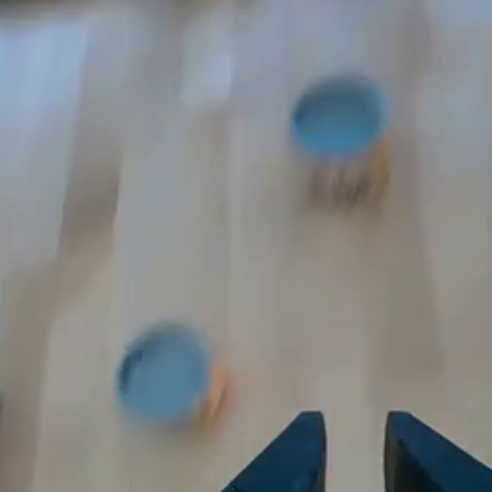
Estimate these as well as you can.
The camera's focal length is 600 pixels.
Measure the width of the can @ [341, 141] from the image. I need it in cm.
6.0
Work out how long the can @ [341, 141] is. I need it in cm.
9.2
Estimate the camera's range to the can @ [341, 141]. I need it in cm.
40.5
